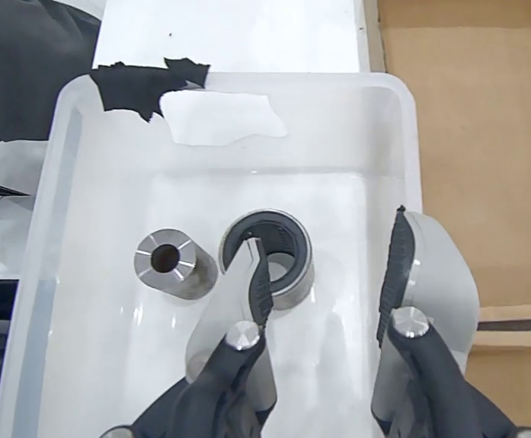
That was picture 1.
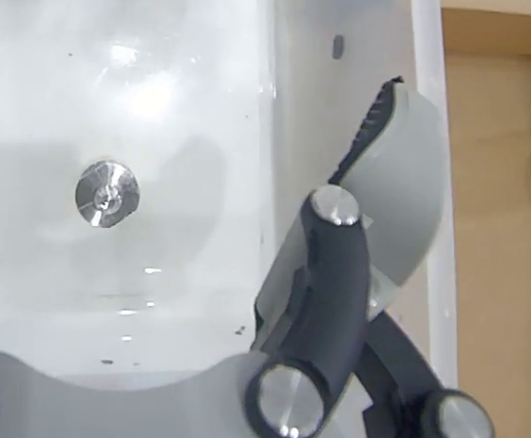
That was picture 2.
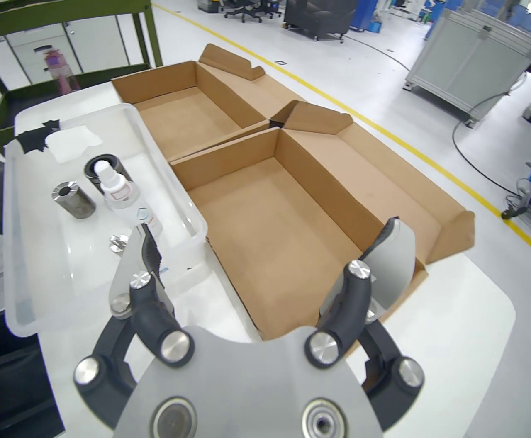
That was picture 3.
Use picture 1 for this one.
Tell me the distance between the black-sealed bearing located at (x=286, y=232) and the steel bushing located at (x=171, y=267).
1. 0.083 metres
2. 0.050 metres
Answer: 1.
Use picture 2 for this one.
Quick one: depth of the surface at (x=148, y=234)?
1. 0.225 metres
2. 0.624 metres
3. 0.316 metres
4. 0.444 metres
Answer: 1.
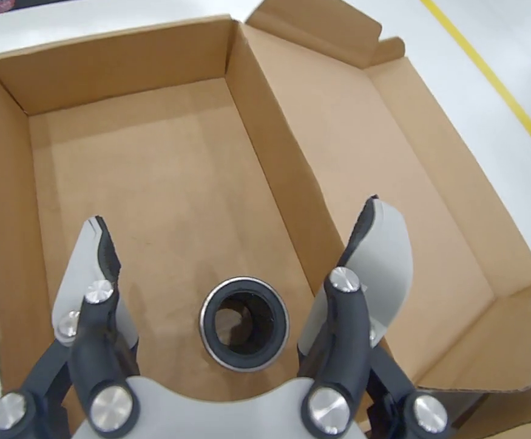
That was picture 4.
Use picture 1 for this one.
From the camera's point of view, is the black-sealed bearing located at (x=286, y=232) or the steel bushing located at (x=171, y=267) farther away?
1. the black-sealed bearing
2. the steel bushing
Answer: 2.
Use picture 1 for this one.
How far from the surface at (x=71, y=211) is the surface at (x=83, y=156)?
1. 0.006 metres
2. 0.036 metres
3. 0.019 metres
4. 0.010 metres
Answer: 2.
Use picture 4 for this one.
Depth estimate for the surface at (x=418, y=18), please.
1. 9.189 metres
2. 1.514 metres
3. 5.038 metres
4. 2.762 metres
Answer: 2.
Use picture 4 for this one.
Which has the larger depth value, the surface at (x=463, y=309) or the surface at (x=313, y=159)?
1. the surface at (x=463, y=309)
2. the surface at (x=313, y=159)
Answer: 1.
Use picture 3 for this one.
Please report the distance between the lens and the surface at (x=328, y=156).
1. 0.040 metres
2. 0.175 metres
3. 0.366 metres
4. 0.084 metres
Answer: 3.
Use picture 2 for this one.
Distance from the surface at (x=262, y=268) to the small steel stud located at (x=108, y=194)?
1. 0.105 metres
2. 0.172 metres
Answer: 1.
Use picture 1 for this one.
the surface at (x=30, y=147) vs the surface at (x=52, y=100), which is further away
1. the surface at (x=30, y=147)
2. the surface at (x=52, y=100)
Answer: 1.
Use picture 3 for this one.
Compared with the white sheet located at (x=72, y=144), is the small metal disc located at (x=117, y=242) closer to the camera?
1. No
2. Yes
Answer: 2.
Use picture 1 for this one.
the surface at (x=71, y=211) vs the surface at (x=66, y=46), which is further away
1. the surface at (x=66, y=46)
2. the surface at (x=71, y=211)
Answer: 1.
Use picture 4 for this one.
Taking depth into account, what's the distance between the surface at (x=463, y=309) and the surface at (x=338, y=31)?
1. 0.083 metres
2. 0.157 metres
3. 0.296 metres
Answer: 3.
